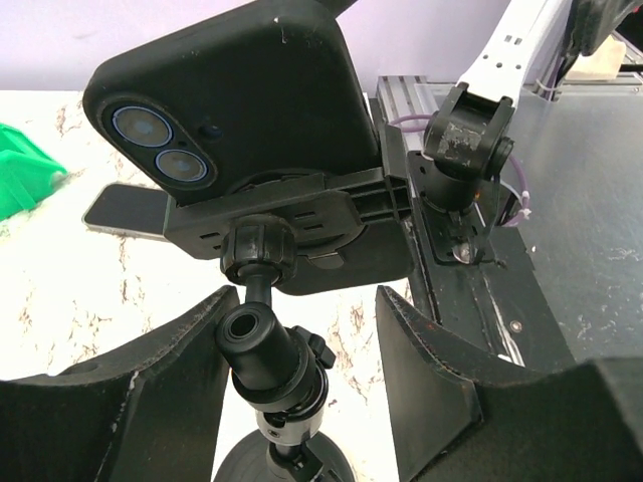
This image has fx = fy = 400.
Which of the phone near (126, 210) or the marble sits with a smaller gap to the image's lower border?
The marble.
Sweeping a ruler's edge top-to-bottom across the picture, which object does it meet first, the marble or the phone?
The phone.
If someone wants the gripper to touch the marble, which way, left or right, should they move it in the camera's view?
Left.
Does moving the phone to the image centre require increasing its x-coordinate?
Yes.
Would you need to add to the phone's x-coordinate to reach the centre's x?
Yes.
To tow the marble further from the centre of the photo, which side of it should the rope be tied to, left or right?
Left.
